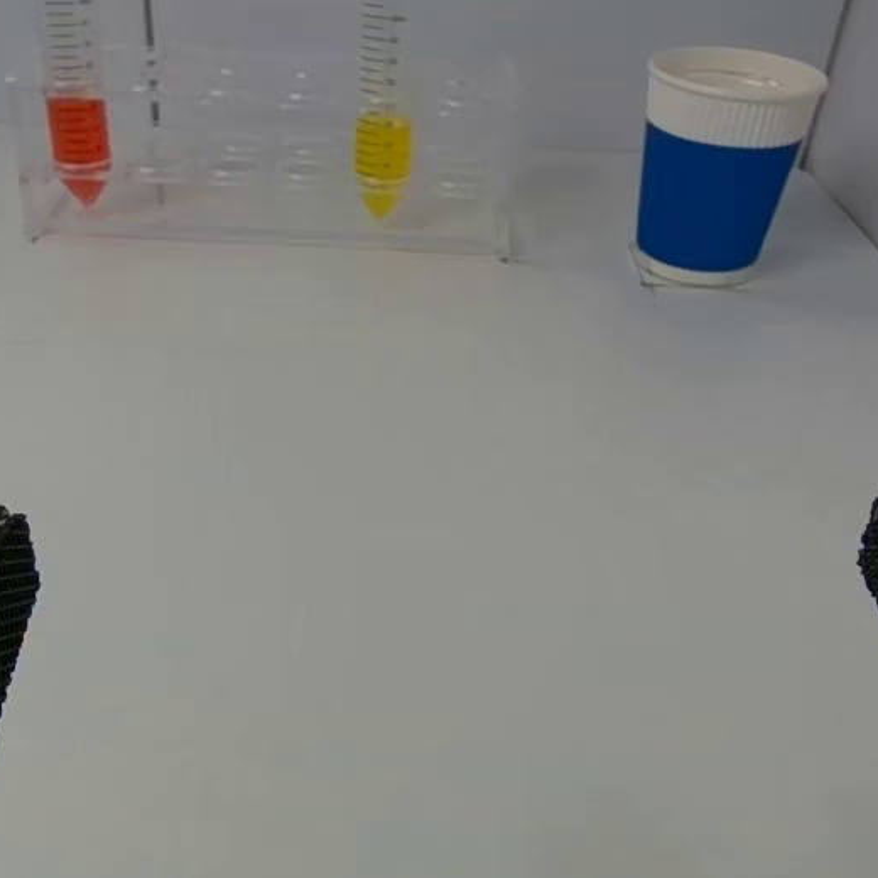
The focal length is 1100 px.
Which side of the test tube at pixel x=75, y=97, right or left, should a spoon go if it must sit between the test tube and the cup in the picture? Right
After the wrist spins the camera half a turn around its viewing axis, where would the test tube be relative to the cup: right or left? Right
